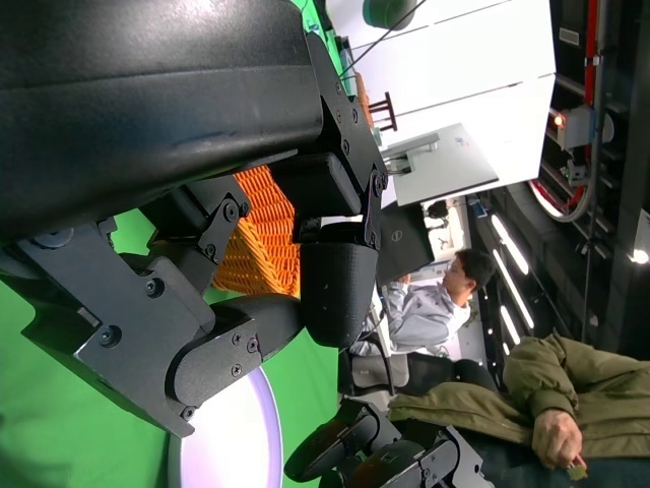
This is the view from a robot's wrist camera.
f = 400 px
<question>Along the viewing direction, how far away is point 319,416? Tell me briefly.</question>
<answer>Point 319,416 is at a depth of 70.2 centimeters.</answer>
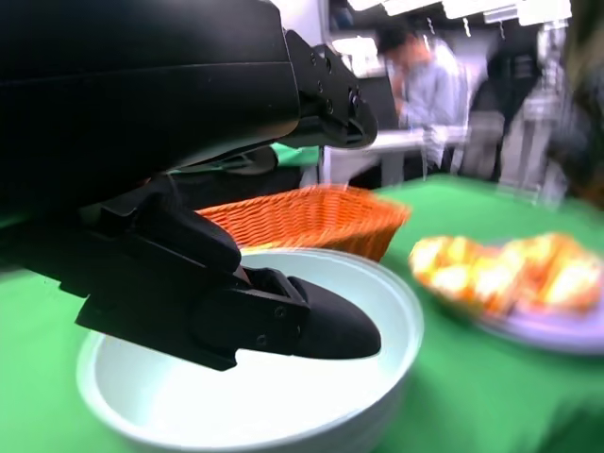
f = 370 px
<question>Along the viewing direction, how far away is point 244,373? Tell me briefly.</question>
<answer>Point 244,373 is at a depth of 30.1 centimeters.</answer>
